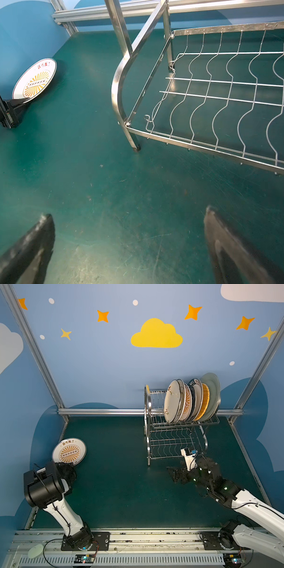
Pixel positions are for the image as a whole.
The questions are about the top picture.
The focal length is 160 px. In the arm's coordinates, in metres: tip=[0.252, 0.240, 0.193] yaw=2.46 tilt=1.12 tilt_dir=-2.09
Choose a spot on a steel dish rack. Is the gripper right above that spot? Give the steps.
Steel dish rack: pixel (118, 80)
Spot straight below the gripper: (162, 241)
Gap right in the picture ≈ -0.019 m
Gap up in the picture ≈ 0.169 m
Picture right, in the arm's axes = (cos(yaw), sin(yaw)) = (cos(2.46), sin(2.46)) = (-0.777, 0.630)
Picture up, in the arm's axes = (-sin(yaw), cos(yaw)) = (-0.630, -0.777)
Move = gap right × picture right + gap up × picture up = -0.019 × (-0.777, 0.630) + 0.169 × (-0.630, -0.777) = (-0.092, -0.143) m
Goal = tip + move = (0.252, 0.240) + (-0.092, -0.143) = (0.160, 0.097) m
Distance to move = √((-0.092)² + (-0.143)²) = 0.170 m
Lined up (within 0.02 m)? 0.170 ≥ 0.02, so no
